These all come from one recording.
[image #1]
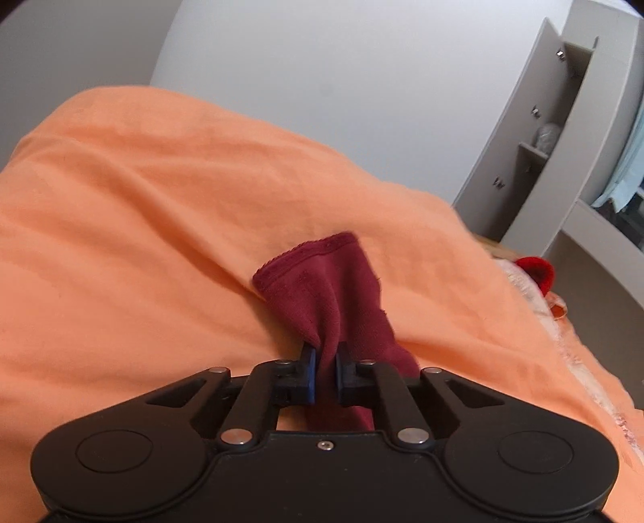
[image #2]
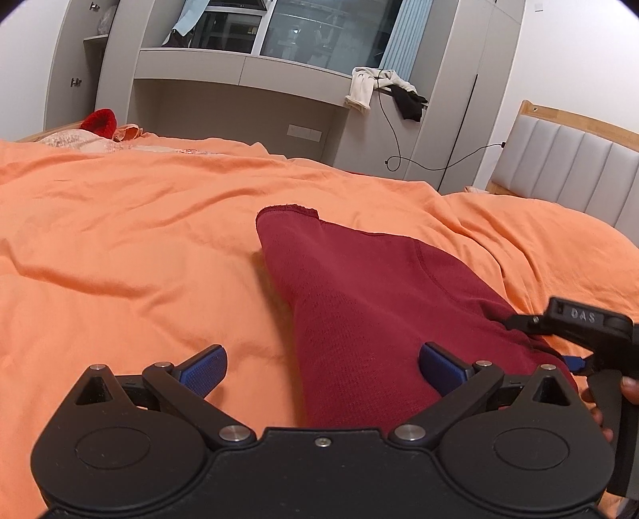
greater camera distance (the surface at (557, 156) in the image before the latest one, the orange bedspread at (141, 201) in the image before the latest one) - The surface at (557, 156) in the image before the latest one.
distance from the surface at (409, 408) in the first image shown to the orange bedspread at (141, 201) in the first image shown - 0.19 m.
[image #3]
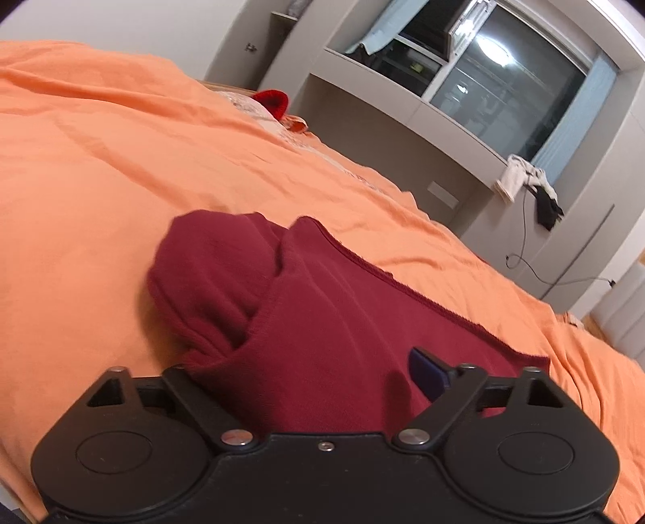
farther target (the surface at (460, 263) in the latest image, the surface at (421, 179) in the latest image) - The surface at (421, 179) in the latest image.
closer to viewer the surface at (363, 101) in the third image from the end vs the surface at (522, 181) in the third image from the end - The surface at (363, 101) in the third image from the end.
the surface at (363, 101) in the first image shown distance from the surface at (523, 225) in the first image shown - 1.13 m.
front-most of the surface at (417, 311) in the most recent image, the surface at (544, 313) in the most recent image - The surface at (417, 311) in the most recent image.
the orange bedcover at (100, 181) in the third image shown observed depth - 0.16 m.
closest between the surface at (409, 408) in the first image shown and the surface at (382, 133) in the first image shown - The surface at (409, 408) in the first image shown.
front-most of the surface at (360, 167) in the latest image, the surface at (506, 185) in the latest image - The surface at (360, 167) in the latest image.
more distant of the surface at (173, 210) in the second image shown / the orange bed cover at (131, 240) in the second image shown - The surface at (173, 210) in the second image shown.
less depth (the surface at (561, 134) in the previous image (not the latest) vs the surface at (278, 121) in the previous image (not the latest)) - The surface at (561, 134) in the previous image (not the latest).
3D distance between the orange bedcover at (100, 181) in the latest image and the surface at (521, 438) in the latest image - 0.26 m.
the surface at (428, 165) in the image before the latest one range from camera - 1.79 m.
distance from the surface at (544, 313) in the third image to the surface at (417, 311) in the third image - 0.53 m.
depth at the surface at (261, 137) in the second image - 2.02 m.
